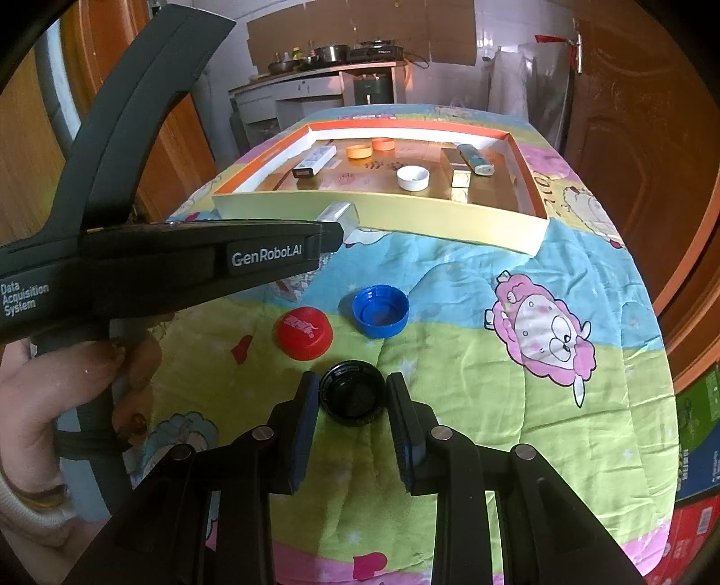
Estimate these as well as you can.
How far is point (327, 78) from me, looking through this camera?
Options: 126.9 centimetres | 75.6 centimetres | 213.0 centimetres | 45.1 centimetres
126.9 centimetres
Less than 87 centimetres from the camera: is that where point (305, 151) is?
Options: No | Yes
Yes
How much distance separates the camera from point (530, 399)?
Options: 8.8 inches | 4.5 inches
4.5 inches
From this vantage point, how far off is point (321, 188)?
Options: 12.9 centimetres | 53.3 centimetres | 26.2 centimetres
26.2 centimetres
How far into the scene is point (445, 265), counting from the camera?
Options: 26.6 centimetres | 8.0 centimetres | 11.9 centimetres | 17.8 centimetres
17.8 centimetres
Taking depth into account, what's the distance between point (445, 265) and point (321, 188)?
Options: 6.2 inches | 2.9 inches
6.2 inches
